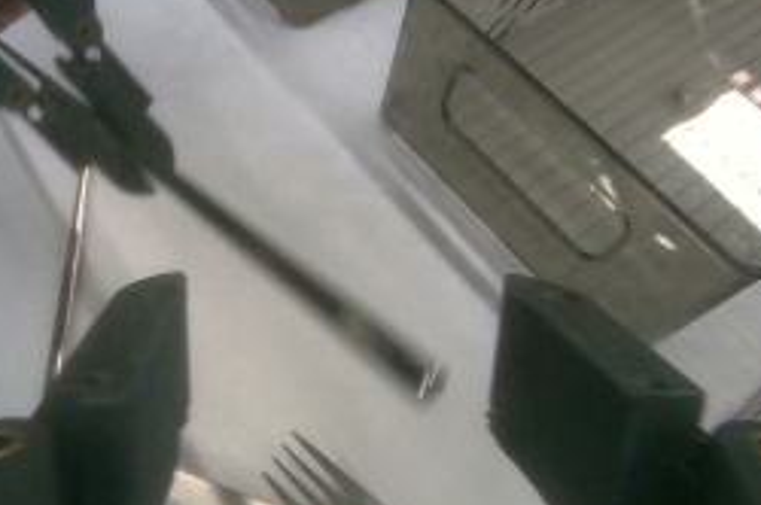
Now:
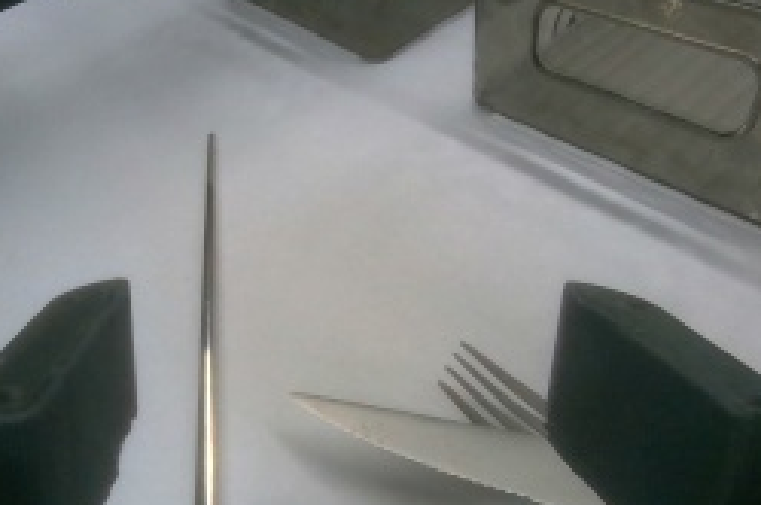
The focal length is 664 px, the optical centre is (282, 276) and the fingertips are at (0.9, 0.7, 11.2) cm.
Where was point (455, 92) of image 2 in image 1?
[364, 93]
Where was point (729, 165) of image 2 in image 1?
[583, 283]
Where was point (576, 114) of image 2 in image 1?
[467, 173]
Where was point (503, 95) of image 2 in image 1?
[407, 116]
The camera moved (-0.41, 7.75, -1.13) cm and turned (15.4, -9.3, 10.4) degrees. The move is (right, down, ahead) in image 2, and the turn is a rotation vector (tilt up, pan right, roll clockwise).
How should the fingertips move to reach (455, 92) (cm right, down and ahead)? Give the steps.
Same point in image 1: (364, 93)
Lens distortion: small
With the camera's turn undone = (364, 93) rotated by (-15.4, 9.3, -10.4) degrees = (453, 251)
Disparity in y = 251 - 92 = 159 px
Pixels from centre = 251 - 276 = -25 px
Depth = (focal length × move down - pixels from centre × move ahead) / disparity = (664 × 7.75 - (-25) × (-1.13)) / 159 = (5146 - 28.25) / 159 = 5117.75 / 159 = 32.2 cm
Right of the camera = (x - centre x) × depth / focal length = (455 - 282) × 32.2 / 664 = 8.4 cm
Down from the camera = (y - centre y) × depth / focal length = (92 - 276) × 32.2 / 664 = -8.9 cm
Offset = (right, down, depth) - fingertips = (8.4, -8.9, 32.2) - (0.9, 0.7, 11.2) = (7.5, -9.6, 21.0) cm
Between the fingers? no
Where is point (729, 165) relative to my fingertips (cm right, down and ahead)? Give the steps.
Same point in image 1: (583, 283)
Lens distortion: small
With the camera's turn undone = (583, 283) rotated by (-15.4, 9.3, -10.4) degrees = (749, 402)
Disparity in y = 402 - 165 = 237 px
Pixels from centre = 402 - 276 = 126 px
Depth = (focal length × move down - pixels from centre × move ahead) / disparity = (664 × 7.75 - 126 × (-1.13)) / 237 = (5146 - (-142.38)) / 237 = 5288.38 / 237 = 22.3 cm
Right of the camera ≈ 15.2 cm
Down from the camera ≈ -3.8 cm
Offset = (right, down, depth) - fingertips = (15.2, -3.8, 22.3) - (0.9, 0.7, 11.2) = (14.3, -4.5, 11.1) cm
Between the fingers? no
